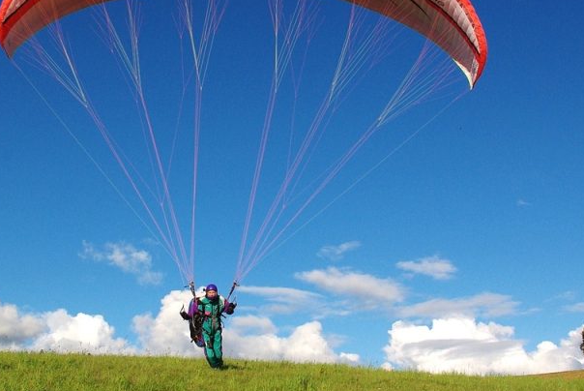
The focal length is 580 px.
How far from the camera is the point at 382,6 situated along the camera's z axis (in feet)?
45.7

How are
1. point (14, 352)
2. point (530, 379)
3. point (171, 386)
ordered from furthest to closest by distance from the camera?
point (530, 379)
point (14, 352)
point (171, 386)

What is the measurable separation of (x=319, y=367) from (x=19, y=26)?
11.0 metres

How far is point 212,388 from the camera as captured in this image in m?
10.3

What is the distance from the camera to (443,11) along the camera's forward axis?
13.6 metres

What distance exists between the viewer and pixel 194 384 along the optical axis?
1055 centimetres

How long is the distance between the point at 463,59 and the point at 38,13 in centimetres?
1069

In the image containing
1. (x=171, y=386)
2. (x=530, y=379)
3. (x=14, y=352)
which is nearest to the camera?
(x=171, y=386)

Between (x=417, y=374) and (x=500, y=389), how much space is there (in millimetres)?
2166

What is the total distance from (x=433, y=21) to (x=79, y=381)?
1115 cm

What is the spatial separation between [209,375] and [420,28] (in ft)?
31.4

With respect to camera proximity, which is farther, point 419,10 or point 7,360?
point 419,10

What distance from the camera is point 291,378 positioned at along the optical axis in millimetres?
11408

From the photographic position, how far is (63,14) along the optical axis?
537 inches

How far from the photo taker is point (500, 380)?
16.0 m

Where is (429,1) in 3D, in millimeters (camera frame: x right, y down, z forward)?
(3159, -4509, 13420)

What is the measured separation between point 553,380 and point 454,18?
10.8 meters

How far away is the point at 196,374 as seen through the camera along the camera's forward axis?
11.7m

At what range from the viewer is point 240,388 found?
34.2 feet

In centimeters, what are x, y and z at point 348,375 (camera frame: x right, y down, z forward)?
(122, 395, 1311)

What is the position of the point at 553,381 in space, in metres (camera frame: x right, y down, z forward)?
(7.22, 5.13, 16.92)
